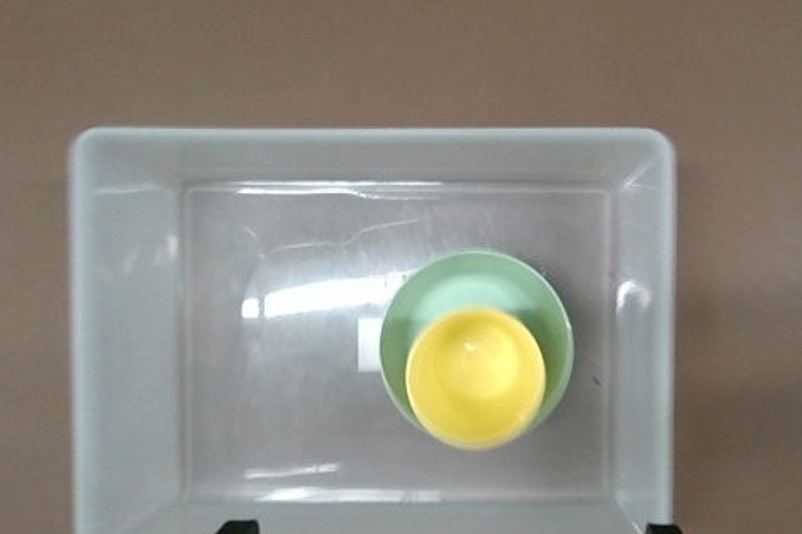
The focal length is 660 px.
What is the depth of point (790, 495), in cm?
45.4
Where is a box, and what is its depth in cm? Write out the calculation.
Pixel: (372, 144)
Edges: (72, 353), (673, 353)
Apparent span = 673 - 72 = 601 px
Physical span ≈ 32.3 cm
Distance = focal length · physical span / apparent span = 660 · 32.3 / 601 = 35.5 cm
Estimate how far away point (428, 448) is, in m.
0.45
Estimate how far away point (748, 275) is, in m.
0.45
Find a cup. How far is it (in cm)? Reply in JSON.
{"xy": [473, 378], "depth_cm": 36.7}
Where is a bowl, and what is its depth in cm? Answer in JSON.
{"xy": [441, 285], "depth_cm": 41.7}
